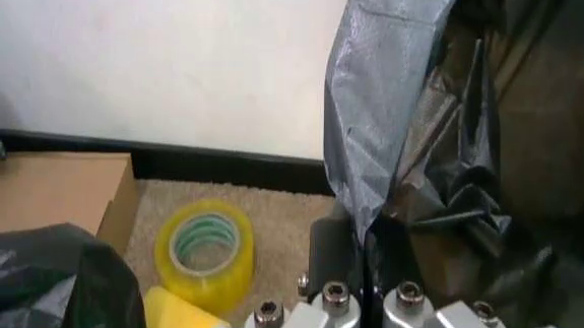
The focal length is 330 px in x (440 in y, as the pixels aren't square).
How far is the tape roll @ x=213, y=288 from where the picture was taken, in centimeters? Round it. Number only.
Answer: 40
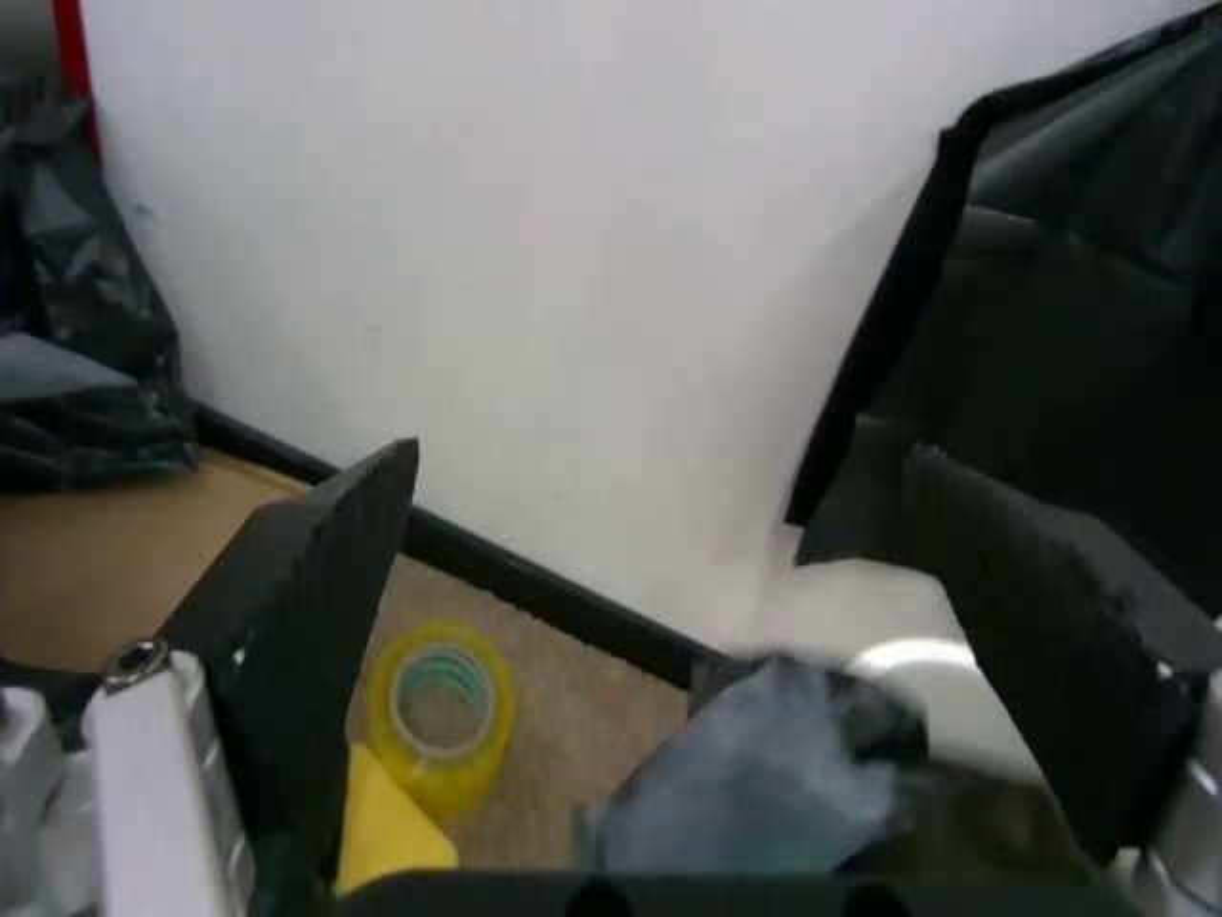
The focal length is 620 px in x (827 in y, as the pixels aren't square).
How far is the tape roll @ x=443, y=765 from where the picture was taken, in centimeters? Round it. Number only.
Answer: 50
